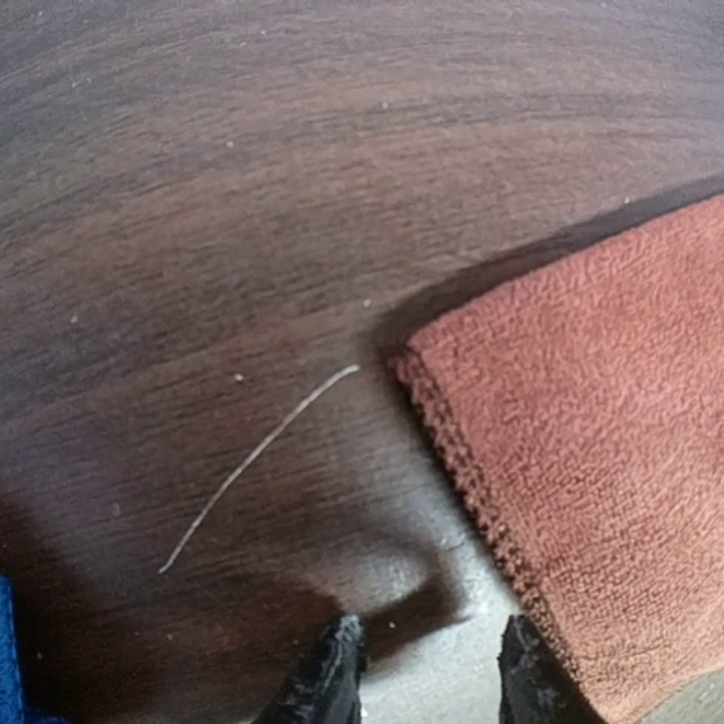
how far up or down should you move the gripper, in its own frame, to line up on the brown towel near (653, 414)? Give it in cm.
3.3 centimetres up.

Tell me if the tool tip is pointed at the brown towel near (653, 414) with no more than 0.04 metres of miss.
no

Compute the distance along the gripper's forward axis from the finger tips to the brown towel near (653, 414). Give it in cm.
3.5 centimetres.

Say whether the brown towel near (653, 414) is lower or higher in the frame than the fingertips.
Higher.

